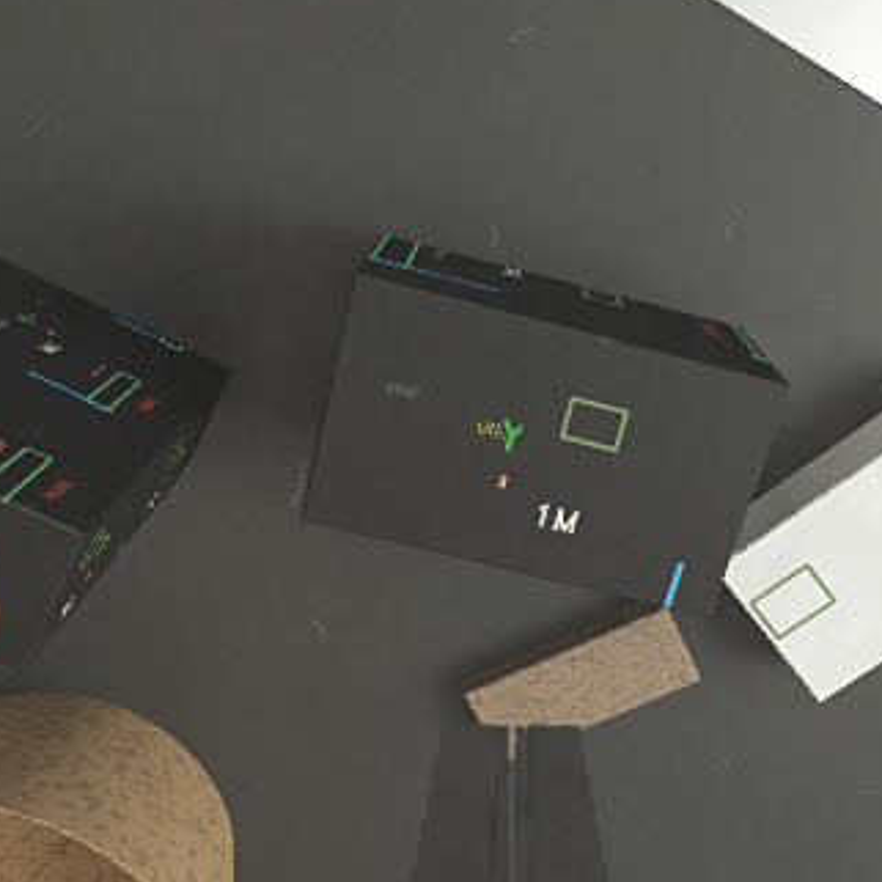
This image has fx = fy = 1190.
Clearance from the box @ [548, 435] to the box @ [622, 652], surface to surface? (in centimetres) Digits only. 3.1
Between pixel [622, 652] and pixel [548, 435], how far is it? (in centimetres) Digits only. 13.8
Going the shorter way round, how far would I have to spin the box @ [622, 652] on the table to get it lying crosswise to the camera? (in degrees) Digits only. 27
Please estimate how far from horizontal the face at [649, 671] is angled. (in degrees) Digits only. 0
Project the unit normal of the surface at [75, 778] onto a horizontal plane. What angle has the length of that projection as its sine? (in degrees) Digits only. 80
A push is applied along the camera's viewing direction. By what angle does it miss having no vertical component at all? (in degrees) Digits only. 72
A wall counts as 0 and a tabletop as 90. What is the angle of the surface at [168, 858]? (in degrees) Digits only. 10
